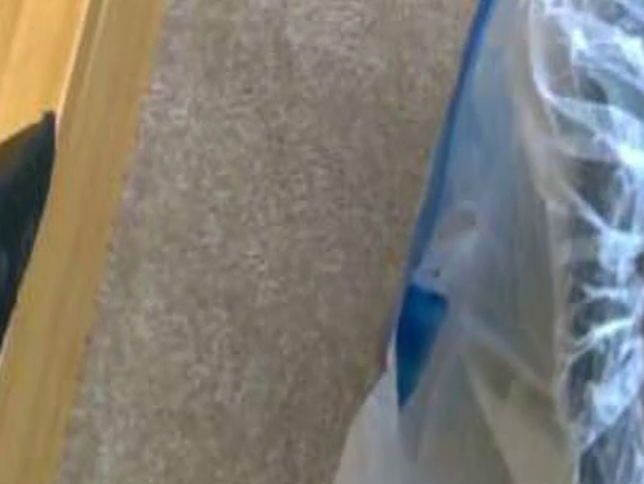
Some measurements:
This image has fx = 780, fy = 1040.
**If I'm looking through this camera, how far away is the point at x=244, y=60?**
~39.3 centimeters

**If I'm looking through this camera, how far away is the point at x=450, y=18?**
~39.5 centimeters

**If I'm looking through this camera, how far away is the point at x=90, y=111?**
~32.5 centimeters

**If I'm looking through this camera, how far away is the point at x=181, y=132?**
~38.8 centimeters

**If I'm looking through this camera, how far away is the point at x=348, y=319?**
~37.4 centimeters

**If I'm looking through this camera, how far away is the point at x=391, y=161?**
~38.5 centimeters

